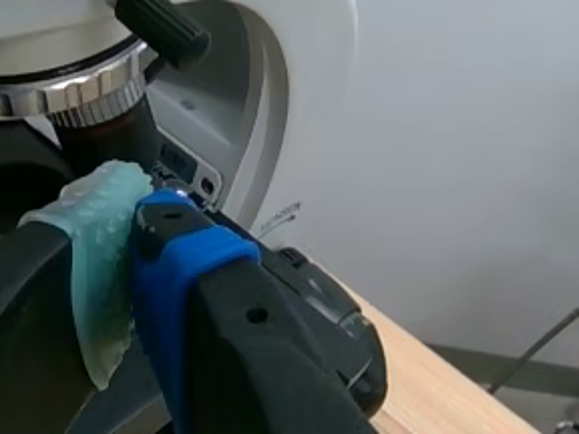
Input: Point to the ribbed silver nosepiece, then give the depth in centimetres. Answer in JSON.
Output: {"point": [3, 89], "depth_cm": 14.8}
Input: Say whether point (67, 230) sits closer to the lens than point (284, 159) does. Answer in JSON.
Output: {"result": true}
